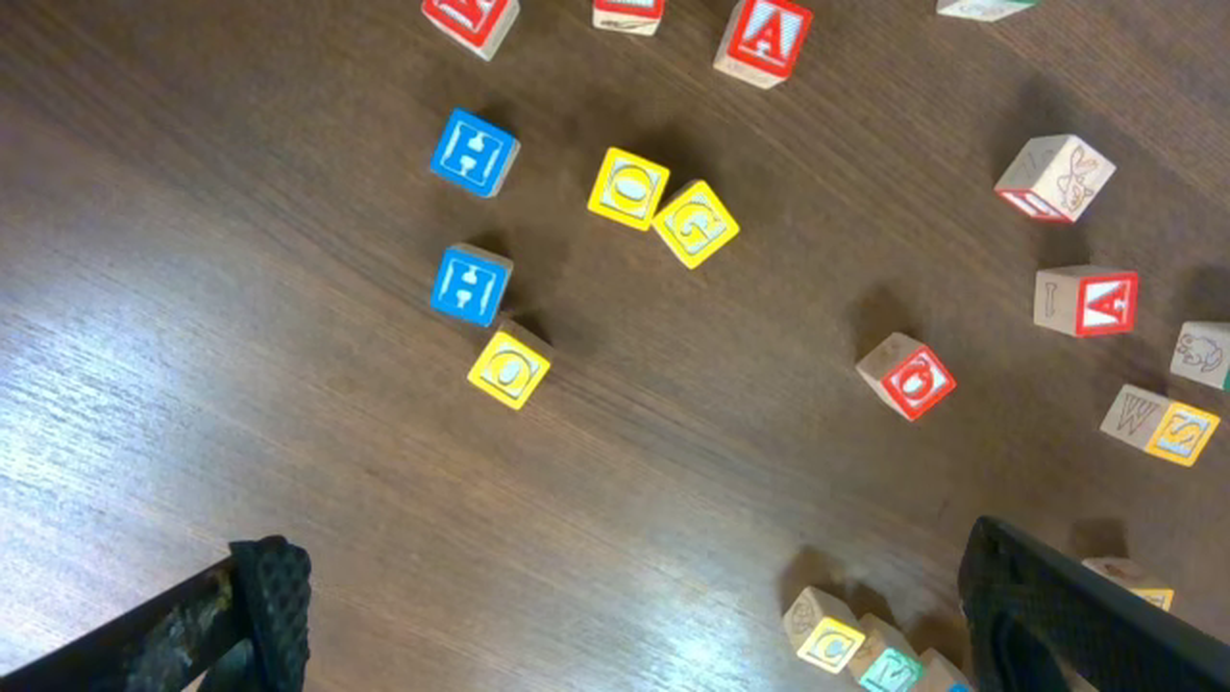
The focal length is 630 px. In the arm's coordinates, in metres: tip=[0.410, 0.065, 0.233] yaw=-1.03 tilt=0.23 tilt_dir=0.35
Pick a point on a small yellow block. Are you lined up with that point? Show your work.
Small yellow block: pixel (629, 185)
Going straight down, the gripper lands at: (594, 308)
Error right in the picture ≈ 0.015 m
Error up in the picture ≈ 0.062 m
Picture right, in the arm's axes = (cos(yaw), sin(yaw)) = (cos(-1.03), sin(-1.03)) = (0.515, -0.857)
Picture up, in the arm's axes = (-sin(yaw), cos(yaw)) = (0.857, 0.515)
Move = error right × picture right + error up × picture up = 0.015 × (0.515, -0.857) + 0.062 × (0.857, 0.515) = (0.061, 0.019) m
Goal = tip + move = (0.410, 0.065) + (0.061, 0.019) = (0.471, 0.084) m
Length of the move = √(0.061² + 0.019²) = 0.064 m
Lined up (within 0.02 m)? 0.064 ≥ 0.02, so no
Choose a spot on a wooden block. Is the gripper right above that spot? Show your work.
Wooden block: pixel (1052, 181)
Going straight down, the gripper lands at: (594, 308)
Error right in the picture ≈ 0.217 m
Error up in the picture ≈ 0.068 m
Picture right, in the arm's axes = (cos(yaw), sin(yaw)) = (cos(-1.03), sin(-1.03)) = (0.515, -0.857)
Picture up, in the arm's axes = (-sin(yaw), cos(yaw)) = (0.857, 0.515)
Move = error right × picture right + error up × picture up = 0.217 × (0.515, -0.857) + 0.068 × (0.857, 0.515) = (0.170, -0.151) m
Goal = tip + move = (0.410, 0.065) + (0.170, -0.151) = (0.580, -0.086) m
Length of the move = √(0.170² + (-0.151)²) = 0.227 m
Lined up (within 0.02 m)? 0.227 ≥ 0.02, so no
